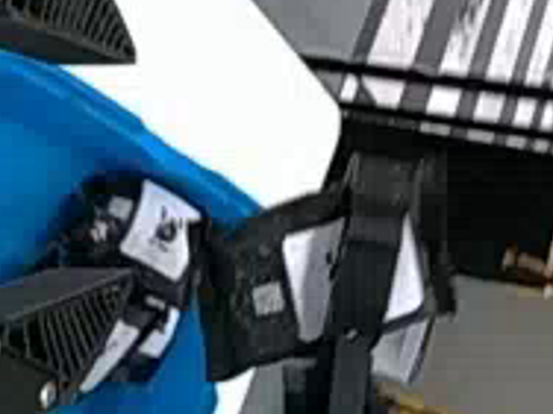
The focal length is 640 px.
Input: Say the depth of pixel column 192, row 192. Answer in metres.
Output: 0.51 meters
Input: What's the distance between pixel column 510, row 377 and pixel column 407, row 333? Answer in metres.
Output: 0.40 meters
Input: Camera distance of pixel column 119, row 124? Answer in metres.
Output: 0.41 meters
